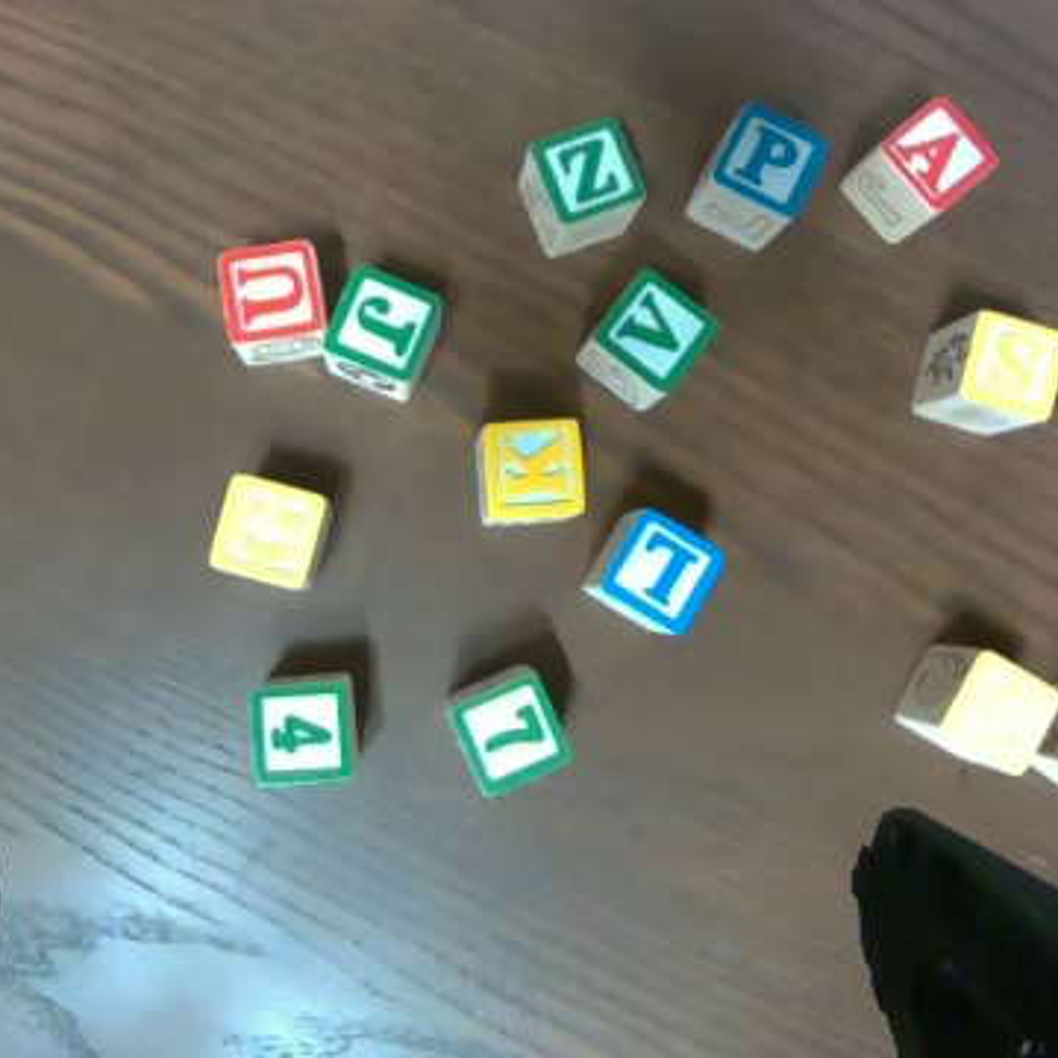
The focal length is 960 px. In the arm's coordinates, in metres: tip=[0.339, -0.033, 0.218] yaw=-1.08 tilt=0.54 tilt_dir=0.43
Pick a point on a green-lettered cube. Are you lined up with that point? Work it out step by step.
Green-lettered cube: pixel (304, 718)
Where the gripper would land: (386, 688)
Error right in the picture ≈ -0.025 m
Error up in the picture ≈ -0.007 m
Picture right, in the arm's axes = (cos(yaw), sin(yaw)) = (cos(-1.08), sin(-1.08)) = (0.471, -0.882)
Picture up, in the arm's axes = (-sin(yaw), cos(yaw)) = (0.882, 0.471)
Move = error right × picture right + error up × picture up = -0.025 × (0.471, -0.882) + (-0.007) × (0.882, 0.471) = (-0.018, 0.019) m
Goal = tip + move = (0.339, -0.033) + (-0.018, 0.019) = (0.321, -0.014) m
Distance to move = √((-0.018)² + 0.019²) = 0.026 m
Lined up (within 0.02 m)? 0.026 ≥ 0.02, so no
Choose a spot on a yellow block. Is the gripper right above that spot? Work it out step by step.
Yellow block: pixel (271, 530)
Where the gripper would land: (386, 688)
Error right in the picture ≈ -0.036 m
Error up in the picture ≈ 0.050 m
Picture right, in the arm's axes = (cos(yaw), sin(yaw)) = (cos(-1.08), sin(-1.08)) = (0.471, -0.882)
Picture up, in the arm's axes = (-sin(yaw), cos(yaw)) = (0.882, 0.471)
Move = error right × picture right + error up × picture up = -0.036 × (0.471, -0.882) + 0.050 × (0.882, 0.471) = (0.027, 0.055) m
Goal = tip + move = (0.339, -0.033) + (0.027, 0.055) = (0.366, 0.022) m
Distance to move = √(0.027² + 0.055²) = 0.061 m
Lined up (within 0.02 m)? 0.061 ≥ 0.02, so no
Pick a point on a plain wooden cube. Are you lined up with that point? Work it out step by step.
Plain wooden cube: pixel (977, 706)
Where the gripper would land: (386, 688)
Error right in the picture ≈ 0.183 m
Error up in the picture ≈ -0.001 m
Picture right, in the arm's axes = (cos(yaw), sin(yaw)) = (cos(-1.08), sin(-1.08)) = (0.471, -0.882)
Picture up, in the arm's axes = (-sin(yaw), cos(yaw)) = (0.882, 0.471)
Move = error right × picture right + error up × picture up = 0.183 × (0.471, -0.882) + (-0.001) × (0.882, 0.471) = (0.085, -0.162) m
Goal = tip + move = (0.339, -0.033) + (0.085, -0.162) = (0.424, -0.195) m
Distance to move = √(0.085² + (-0.162)²) = 0.183 m
Lined up (within 0.02 m)? 0.183 ≥ 0.02, so no
